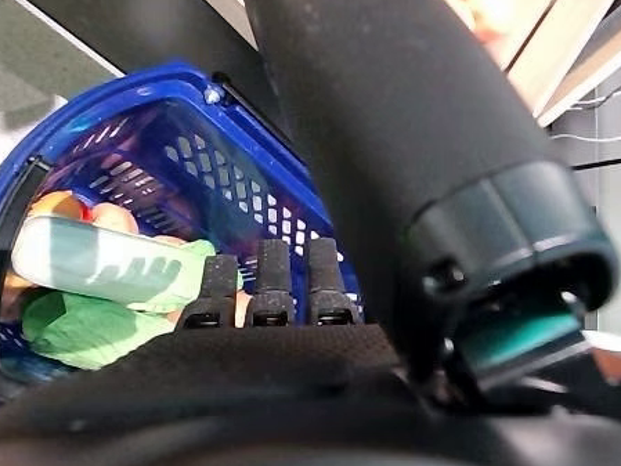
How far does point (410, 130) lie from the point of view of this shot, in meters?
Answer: The camera sees point (410, 130) at a depth of 0.06 m.
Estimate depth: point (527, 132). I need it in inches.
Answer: Point (527, 132) is at a depth of 2 in.
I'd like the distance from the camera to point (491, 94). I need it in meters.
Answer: Relative to the camera, point (491, 94) sits at a depth of 0.06 m.
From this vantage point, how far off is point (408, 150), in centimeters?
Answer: The depth of point (408, 150) is 6 cm.
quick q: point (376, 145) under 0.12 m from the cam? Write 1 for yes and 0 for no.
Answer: 1
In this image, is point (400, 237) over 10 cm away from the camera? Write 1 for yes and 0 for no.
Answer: 0
